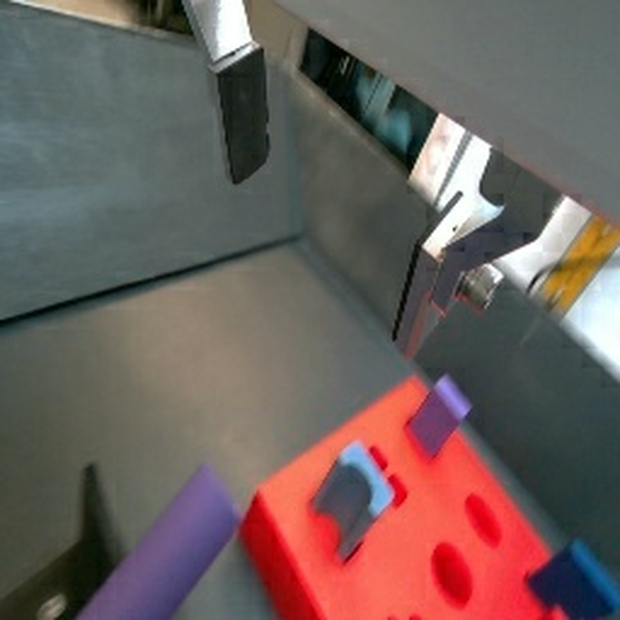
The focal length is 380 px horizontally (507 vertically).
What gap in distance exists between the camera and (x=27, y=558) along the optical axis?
23.9cm

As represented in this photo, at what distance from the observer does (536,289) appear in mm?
496

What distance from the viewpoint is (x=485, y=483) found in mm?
376

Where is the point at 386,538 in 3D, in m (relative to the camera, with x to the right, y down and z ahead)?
(0.065, 0.134, 0.293)

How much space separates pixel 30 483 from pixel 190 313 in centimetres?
19.2

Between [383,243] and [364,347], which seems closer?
[364,347]

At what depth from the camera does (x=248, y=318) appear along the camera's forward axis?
1.487 ft

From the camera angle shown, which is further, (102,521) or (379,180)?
(379,180)

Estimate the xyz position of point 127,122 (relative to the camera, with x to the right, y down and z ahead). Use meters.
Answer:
(-0.192, -0.154, 0.409)

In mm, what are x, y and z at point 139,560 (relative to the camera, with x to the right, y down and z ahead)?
(-78, 89, 178)

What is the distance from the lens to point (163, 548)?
0.178 metres

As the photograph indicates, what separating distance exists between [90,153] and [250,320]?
8.35 inches

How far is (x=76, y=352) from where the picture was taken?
335 mm

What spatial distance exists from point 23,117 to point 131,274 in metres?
0.140

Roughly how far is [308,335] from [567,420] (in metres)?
0.317

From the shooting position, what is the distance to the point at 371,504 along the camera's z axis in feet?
0.797

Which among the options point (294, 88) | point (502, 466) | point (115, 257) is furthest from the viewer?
point (294, 88)

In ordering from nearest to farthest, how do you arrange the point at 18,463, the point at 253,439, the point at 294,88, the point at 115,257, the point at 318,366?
the point at 18,463, the point at 253,439, the point at 115,257, the point at 318,366, the point at 294,88

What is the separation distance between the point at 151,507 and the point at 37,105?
293 millimetres

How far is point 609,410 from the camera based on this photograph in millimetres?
420

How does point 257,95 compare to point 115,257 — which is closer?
point 257,95

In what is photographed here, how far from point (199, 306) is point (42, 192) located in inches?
6.67

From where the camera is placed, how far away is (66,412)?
0.988ft
